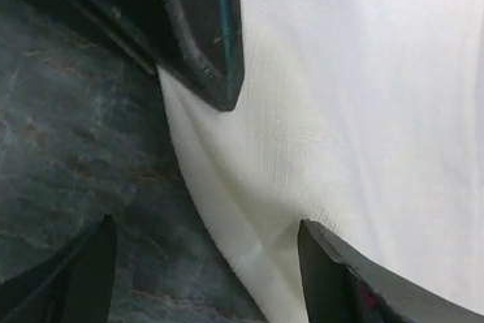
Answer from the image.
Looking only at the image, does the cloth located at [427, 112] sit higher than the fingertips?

Yes.

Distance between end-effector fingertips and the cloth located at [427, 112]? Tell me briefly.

Approximately 12.0 cm.

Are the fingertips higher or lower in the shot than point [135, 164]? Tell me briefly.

The fingertips are lower in the shot.

